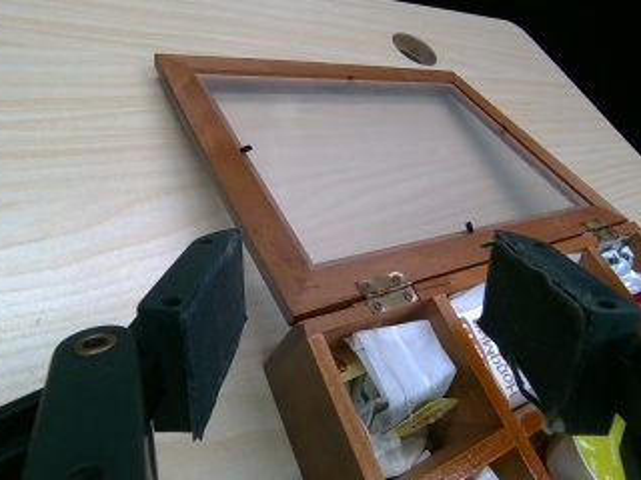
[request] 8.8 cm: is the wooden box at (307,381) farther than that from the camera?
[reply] Yes
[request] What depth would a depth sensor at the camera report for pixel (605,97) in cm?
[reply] 71.4 cm
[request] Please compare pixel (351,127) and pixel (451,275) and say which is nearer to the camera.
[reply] Pixel (451,275)
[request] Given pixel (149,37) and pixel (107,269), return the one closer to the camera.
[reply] Pixel (107,269)
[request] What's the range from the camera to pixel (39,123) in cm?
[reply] 22.0 cm
